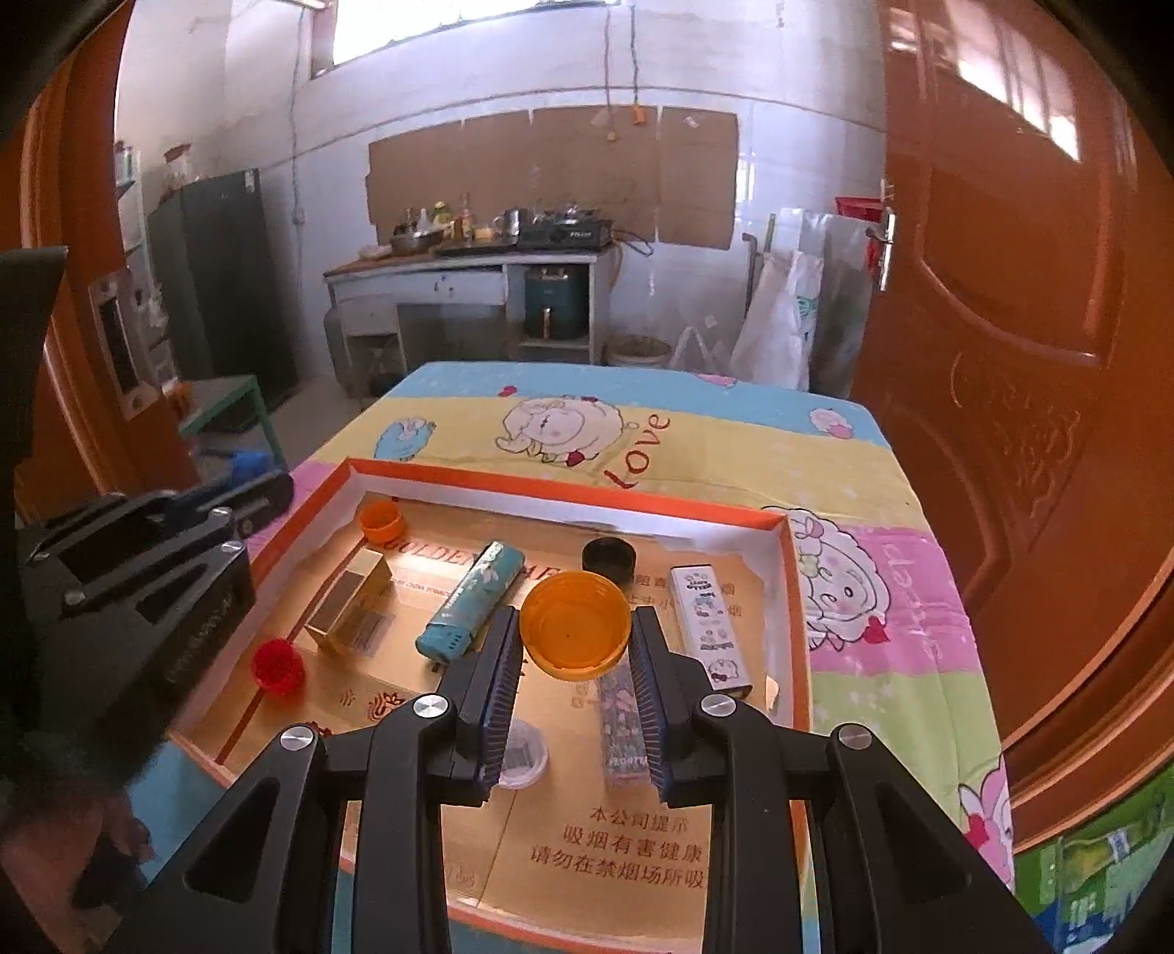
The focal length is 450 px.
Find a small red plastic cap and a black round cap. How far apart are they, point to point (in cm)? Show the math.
Small red plastic cap: at (277, 665), depth ~ 18.8 cm
Black round cap: at (607, 556), depth ~ 25.1 cm
Offset across the image ~ 18.2 cm
Depth offset = 25.1 - 18.8 = 6.3 cm
Total distance = sqrt(offset across the image**2 + depth offset**2) = sqrt(18.2**2 + 6.3**2) = 19.3 cm
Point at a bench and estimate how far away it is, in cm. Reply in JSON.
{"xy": [844, 470], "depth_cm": 33.8}
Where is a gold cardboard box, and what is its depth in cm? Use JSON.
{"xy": [351, 606], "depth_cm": 21.3}
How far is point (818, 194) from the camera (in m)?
1.43
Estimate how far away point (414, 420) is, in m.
0.41
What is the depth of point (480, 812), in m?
0.15
